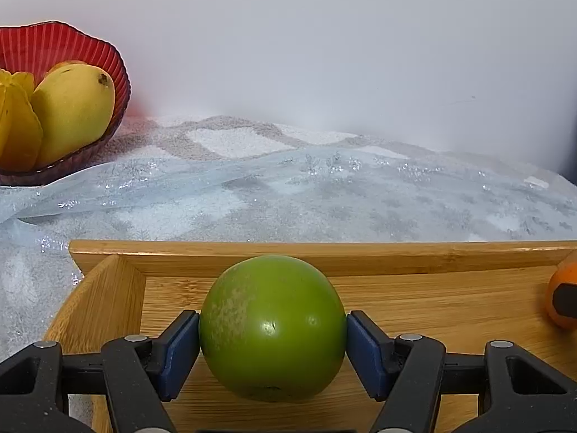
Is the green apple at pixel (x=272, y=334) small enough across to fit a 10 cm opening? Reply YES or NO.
YES
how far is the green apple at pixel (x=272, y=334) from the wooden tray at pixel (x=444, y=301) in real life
I get 14.9 cm.
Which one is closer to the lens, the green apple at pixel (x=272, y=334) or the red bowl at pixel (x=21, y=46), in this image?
Closer: the green apple
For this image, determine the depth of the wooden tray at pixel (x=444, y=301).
23.0 cm or so.
